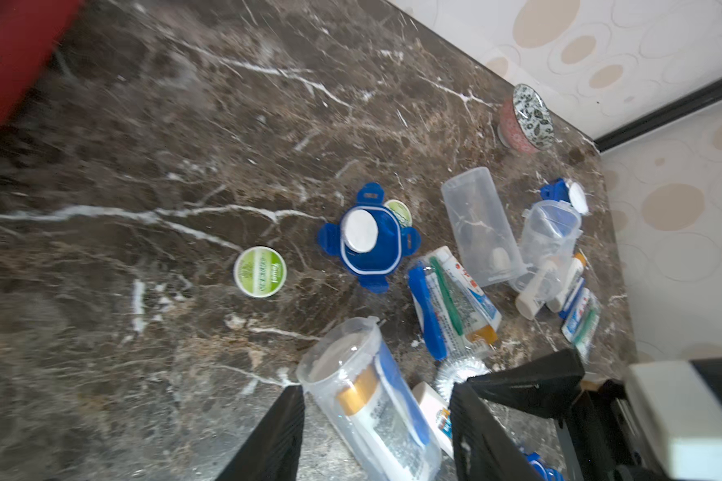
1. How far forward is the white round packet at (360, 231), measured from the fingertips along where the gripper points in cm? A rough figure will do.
about 22 cm
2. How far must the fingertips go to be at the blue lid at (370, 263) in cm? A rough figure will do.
about 23 cm
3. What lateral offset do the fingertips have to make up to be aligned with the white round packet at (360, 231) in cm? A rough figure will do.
2 cm to the left
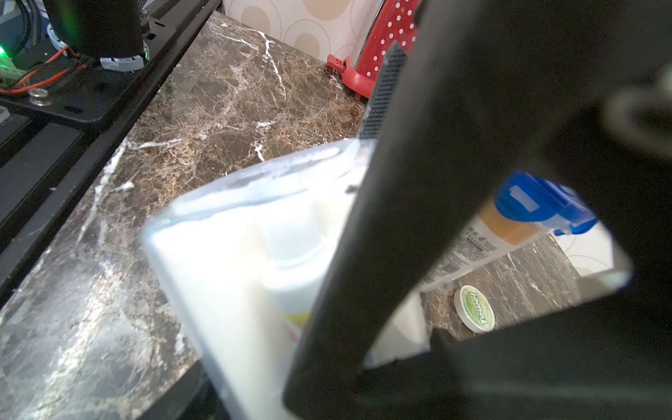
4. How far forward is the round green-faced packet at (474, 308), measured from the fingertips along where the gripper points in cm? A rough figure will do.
about 12 cm
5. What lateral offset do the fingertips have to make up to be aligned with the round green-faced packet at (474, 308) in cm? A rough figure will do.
15 cm to the right
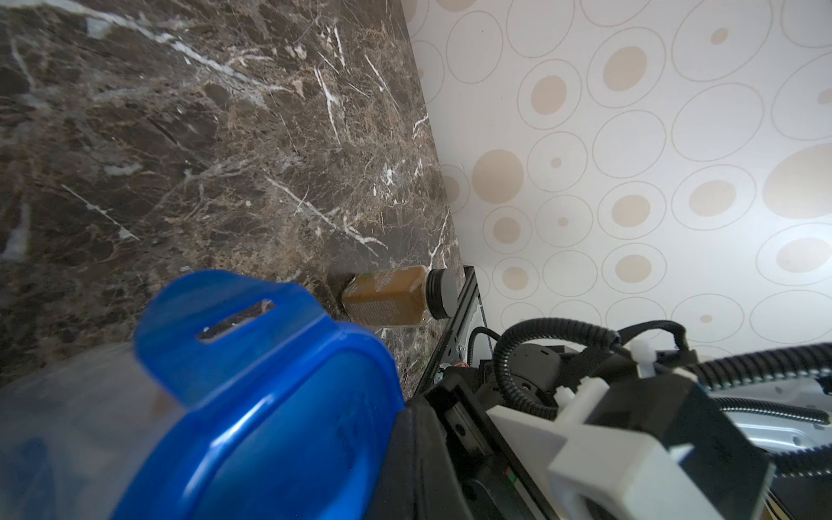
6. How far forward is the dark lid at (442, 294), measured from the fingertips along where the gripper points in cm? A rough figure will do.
about 15 cm
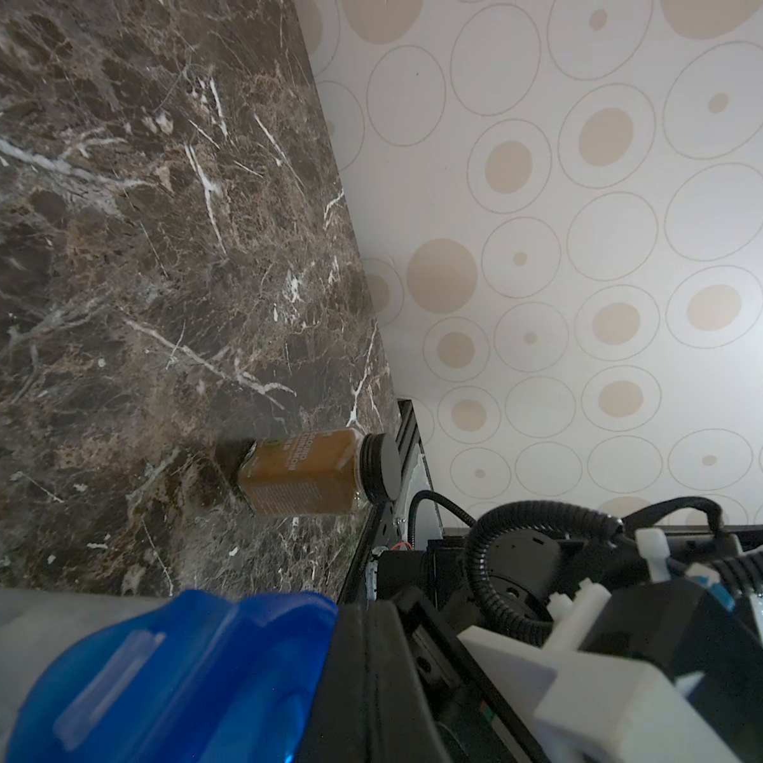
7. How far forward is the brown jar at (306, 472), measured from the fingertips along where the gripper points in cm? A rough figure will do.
about 16 cm
